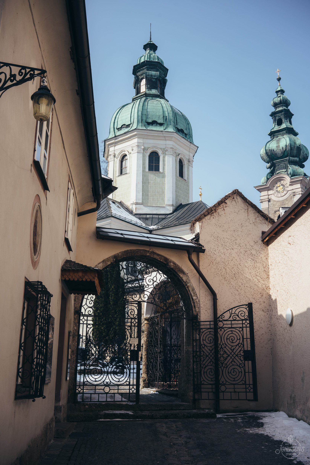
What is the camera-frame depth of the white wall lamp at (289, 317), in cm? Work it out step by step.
Edges: (289, 308), (289, 324)
Actual size across the view ≈ 33.5 cm
Size in pixels = 324 - 308 = 16 px
Focal length ≈ 440 px
Depth = focal length * actual size / size in pixels = 440 * 33.5 / 16 = 921.2 cm
